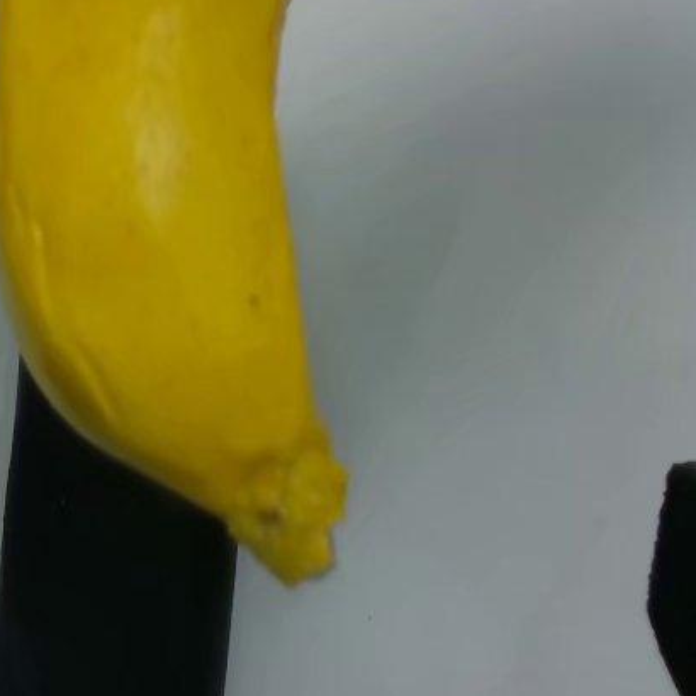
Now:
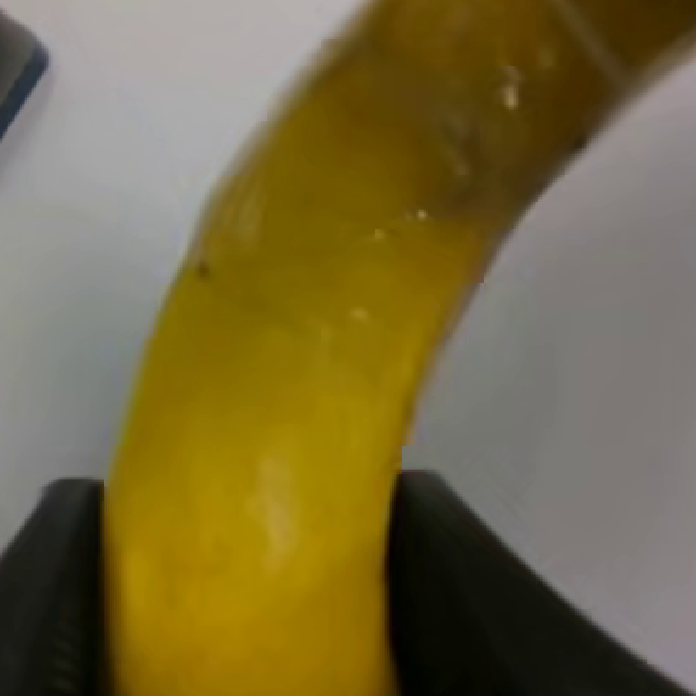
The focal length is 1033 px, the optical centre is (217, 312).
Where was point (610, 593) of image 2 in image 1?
[473, 442]
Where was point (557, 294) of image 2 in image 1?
[465, 156]
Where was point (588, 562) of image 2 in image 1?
[457, 412]
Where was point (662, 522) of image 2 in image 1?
[531, 381]
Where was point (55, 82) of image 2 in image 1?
out of view
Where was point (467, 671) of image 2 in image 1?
on the gripper
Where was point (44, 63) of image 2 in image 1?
out of view
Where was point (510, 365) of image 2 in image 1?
[411, 219]
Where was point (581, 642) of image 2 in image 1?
on the gripper
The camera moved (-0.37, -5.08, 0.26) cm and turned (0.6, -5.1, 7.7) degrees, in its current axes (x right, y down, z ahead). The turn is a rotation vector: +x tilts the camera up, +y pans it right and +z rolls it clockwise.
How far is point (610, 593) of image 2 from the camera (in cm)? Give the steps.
Same point in image 1: (473, 442)
Lens distortion: small
Without the rotation = (473, 442) rotated by (-0.6, 5.1, -7.7) degrees = (590, 414)
Parallax in y = 414 − 593 = -179 px
Pixels from centre = 414 − 312 = 102 px
Depth = (focal length × move down − pixels from centre × move ahead) ÷ parallax = (1033 × (-5.08) − 102 × 0.26) ÷ (-179) = (-5247.64 − 26.52) ÷ (-179) = -5274.16 ÷ (-179) = 29.5 cm
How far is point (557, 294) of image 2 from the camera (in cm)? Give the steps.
Same point in image 1: (465, 156)
Lens distortion: small
Without the rotation = (465, 156) rotated by (-0.6, 5.1, -7.7) degrees = (541, 124)
Parallax in y = 124 − 294 = -170 px
Pixels from centre = 124 − 312 = -188 px
Depth = (focal length × move down − pixels from centre × move ahead) ÷ parallax = (1033 × (-5.08) − (-188) × 0.26) ÷ (-170) = (-5247.64 − (-48.88)) ÷ (-170) = -5198.76 ÷ (-170) = 30.6 cm
